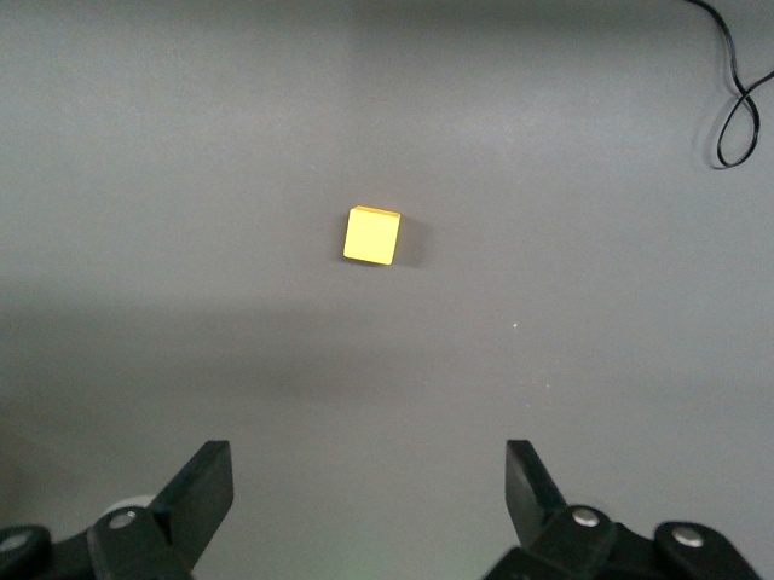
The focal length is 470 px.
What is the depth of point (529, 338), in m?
0.543
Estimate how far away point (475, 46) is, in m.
0.477
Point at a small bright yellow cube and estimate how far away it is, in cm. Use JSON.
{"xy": [371, 228], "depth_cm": 47.4}
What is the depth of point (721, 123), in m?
0.483
